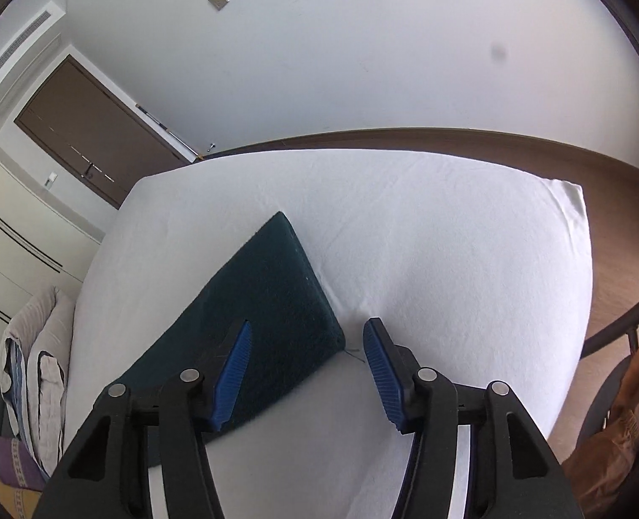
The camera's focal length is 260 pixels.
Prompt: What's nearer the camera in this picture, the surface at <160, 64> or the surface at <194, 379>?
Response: the surface at <194, 379>

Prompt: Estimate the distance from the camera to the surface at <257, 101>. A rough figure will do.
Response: 132 cm

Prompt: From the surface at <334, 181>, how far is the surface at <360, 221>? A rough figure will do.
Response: 5 cm

